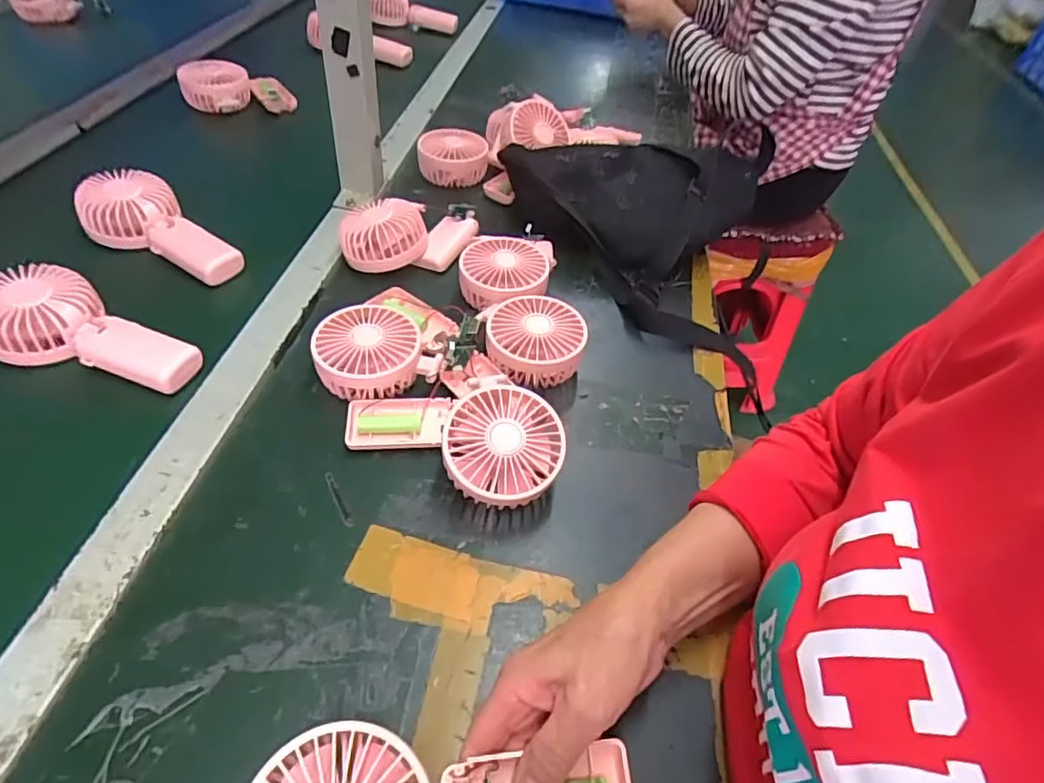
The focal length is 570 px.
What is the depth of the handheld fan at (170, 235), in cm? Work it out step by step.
Endpoints: (74, 191), (243, 256)
Real size ≈ 18.1 cm
Size in the image = √((243 - 74)² + (256 - 191)²) = 181 px
Depth = focal length · real size / size in the image = 570 · 18.1 / 181 = 57.0 cm
